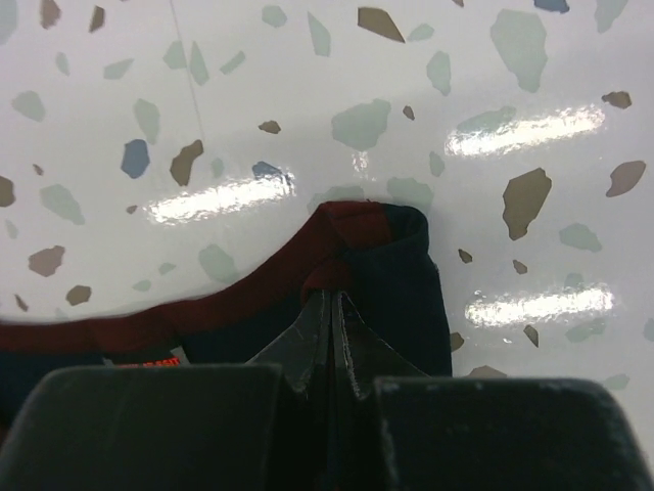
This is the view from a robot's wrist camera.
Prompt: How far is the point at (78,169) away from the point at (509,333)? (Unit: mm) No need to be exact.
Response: 184 mm

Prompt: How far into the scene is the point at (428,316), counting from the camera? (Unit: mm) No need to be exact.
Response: 148 mm

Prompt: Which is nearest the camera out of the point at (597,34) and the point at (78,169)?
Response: The point at (597,34)

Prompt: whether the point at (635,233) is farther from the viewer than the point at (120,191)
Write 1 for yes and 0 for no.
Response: 0

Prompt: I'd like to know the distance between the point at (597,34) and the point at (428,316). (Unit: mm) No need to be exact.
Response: 107 mm

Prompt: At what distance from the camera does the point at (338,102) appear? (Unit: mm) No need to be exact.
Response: 143 mm

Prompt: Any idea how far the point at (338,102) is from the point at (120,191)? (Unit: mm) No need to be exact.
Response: 96 mm

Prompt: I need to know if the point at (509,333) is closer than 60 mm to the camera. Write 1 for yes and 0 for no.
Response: 0

